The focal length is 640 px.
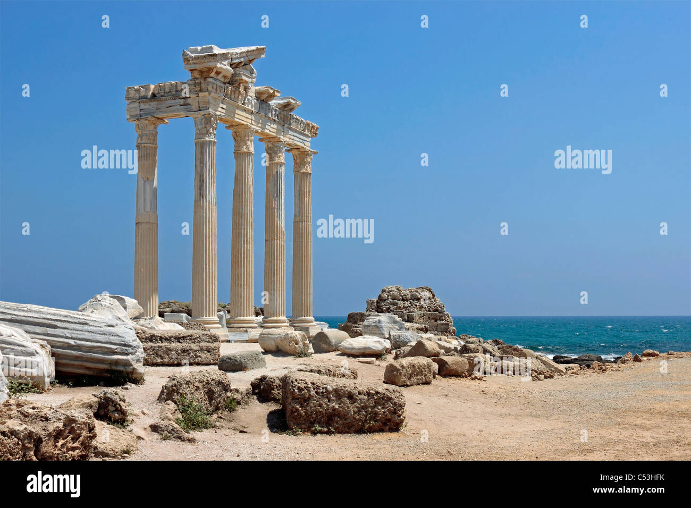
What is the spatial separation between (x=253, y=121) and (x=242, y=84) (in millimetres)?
1401

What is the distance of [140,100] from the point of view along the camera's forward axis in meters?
20.8

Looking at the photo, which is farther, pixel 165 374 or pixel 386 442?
pixel 165 374

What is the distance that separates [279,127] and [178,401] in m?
16.4

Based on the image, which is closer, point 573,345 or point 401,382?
point 401,382

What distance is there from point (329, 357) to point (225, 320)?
395 inches

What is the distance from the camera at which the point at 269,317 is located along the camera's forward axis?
936 inches

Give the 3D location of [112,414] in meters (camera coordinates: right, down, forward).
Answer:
(-2.89, 1.99, 7.89)

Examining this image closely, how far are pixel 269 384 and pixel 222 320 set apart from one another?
14502 mm

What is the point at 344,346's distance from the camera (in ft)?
57.2

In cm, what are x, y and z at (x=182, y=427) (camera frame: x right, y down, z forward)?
(-219, 233, 853)

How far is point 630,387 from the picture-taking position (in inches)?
599

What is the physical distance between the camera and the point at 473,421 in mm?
10977

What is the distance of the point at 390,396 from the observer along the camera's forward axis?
9.69 m

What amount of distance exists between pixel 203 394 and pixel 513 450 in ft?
14.7

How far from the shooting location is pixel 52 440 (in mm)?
6656

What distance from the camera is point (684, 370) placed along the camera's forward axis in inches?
735

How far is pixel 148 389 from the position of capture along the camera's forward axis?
403 inches

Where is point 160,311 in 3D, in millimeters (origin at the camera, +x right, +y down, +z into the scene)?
(-9556, 2984, 32906)

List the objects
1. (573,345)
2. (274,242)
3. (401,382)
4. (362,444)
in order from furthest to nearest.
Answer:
1. (573,345)
2. (274,242)
3. (401,382)
4. (362,444)

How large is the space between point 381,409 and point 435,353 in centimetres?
695
